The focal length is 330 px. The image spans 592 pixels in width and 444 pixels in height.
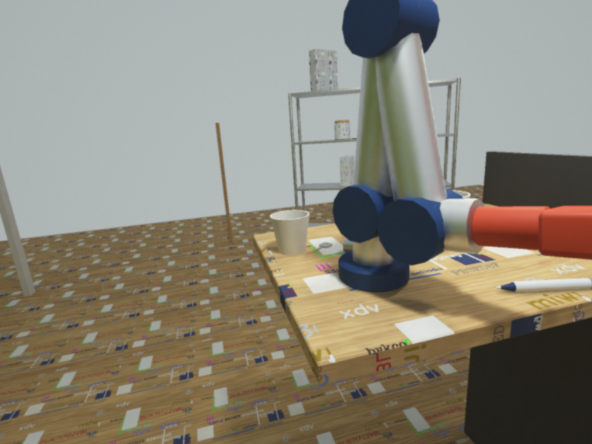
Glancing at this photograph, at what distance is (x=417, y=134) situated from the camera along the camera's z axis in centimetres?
43.1

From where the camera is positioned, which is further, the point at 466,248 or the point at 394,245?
the point at 394,245

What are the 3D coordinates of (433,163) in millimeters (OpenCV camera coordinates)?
(179, -77, 435)

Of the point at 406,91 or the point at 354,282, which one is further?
the point at 354,282

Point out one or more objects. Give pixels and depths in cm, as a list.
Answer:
- cup (290,230): 68.4 cm
- marker (552,285): 49.2 cm

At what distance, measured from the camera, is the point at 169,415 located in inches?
56.75

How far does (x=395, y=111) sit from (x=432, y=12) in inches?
5.61

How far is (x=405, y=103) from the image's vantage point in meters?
0.431

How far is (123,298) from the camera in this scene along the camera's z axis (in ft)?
8.336

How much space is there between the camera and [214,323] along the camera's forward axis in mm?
2127

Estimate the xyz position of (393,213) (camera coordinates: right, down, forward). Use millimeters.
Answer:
(131, -12, 449)

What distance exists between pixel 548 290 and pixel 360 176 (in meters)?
0.324

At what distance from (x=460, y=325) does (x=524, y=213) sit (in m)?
0.159

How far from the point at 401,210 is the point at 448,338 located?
6.61 inches

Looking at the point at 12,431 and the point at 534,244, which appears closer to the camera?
the point at 534,244

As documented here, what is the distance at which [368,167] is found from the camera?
0.495 metres

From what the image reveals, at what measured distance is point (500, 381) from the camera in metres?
1.076

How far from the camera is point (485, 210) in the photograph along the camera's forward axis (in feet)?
1.313
